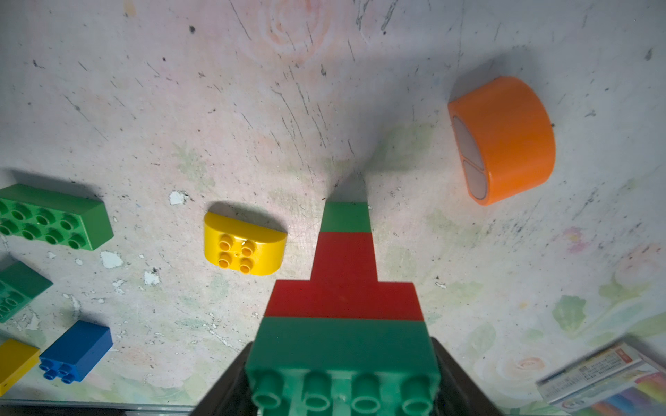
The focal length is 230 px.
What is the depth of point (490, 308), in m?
0.222
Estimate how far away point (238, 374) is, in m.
0.073
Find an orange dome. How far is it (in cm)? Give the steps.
Location: (504, 140)
Edges: (481, 86), (523, 191)
Size in the image = sqrt((523 - 481)**2 + (191 - 86)**2) = 113 px
Real size ~ 6.0 cm
Distance from the camera = focal length * real size / size in the image = 230 * 6.0 / 113 = 12.2 cm
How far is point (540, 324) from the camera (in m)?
0.229
